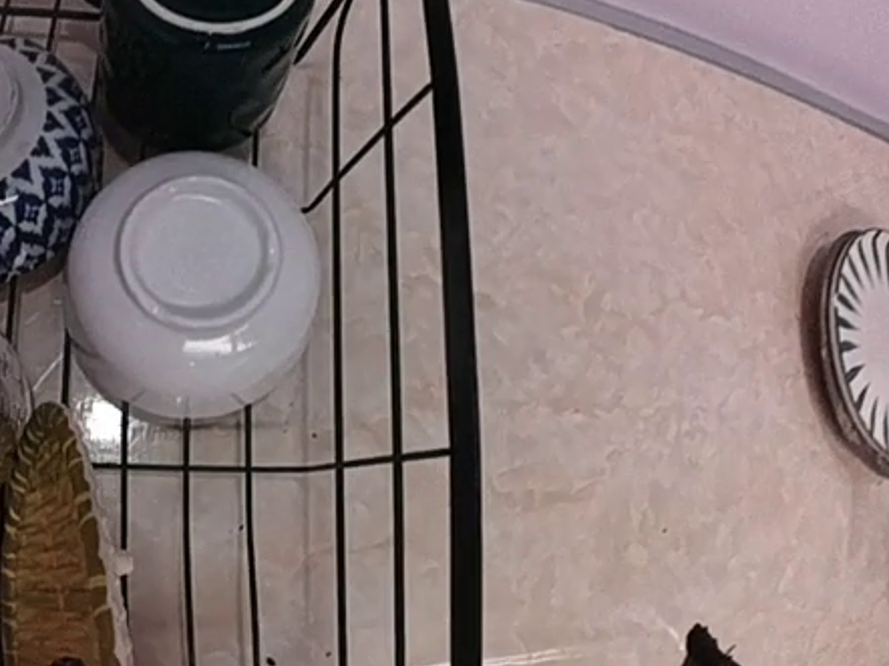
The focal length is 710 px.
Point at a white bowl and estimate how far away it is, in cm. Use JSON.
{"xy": [194, 272], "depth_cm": 24.9}
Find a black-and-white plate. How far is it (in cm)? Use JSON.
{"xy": [881, 308], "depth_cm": 51.1}
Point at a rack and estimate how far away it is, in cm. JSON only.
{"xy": [300, 534], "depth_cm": 32.0}
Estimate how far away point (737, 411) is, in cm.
43.9
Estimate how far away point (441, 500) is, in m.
0.349
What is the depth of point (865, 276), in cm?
50.5
